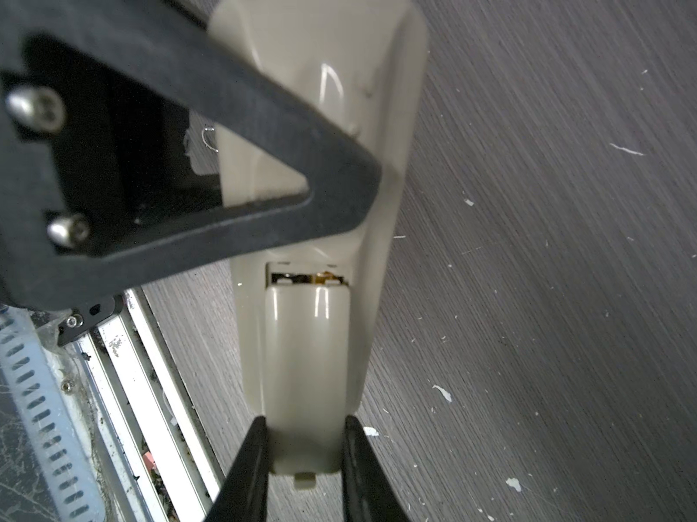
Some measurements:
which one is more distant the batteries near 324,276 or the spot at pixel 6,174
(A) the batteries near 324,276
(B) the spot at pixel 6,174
(A)

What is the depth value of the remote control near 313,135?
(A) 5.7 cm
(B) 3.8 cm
(A)

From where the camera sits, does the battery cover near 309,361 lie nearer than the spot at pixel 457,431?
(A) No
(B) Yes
(B)

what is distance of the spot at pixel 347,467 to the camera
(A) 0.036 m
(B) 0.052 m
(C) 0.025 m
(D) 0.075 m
(D)

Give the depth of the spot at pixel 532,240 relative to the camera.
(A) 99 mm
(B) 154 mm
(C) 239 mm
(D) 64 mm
(C)

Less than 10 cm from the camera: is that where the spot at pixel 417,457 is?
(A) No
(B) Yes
(A)

